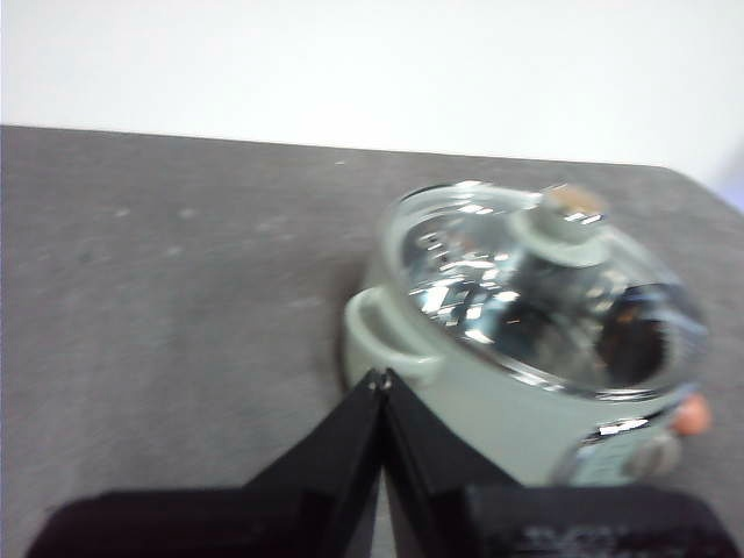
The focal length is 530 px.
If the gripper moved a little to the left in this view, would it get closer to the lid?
no
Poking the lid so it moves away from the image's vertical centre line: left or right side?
left
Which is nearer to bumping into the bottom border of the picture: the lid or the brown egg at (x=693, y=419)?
the brown egg
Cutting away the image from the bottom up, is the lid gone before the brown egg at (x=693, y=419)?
no
